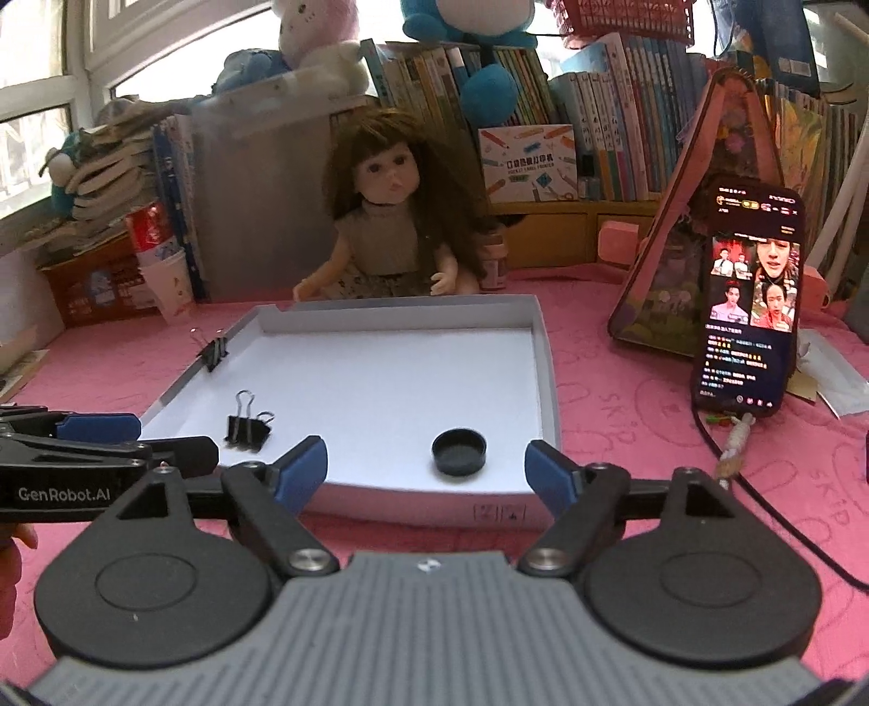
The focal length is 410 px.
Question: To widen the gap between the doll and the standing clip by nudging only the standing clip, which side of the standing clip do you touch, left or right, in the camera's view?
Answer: right

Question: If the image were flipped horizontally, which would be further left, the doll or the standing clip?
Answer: the doll

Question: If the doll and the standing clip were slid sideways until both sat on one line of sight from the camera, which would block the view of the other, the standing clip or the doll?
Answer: the standing clip

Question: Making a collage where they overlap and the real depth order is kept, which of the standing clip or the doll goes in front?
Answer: the standing clip

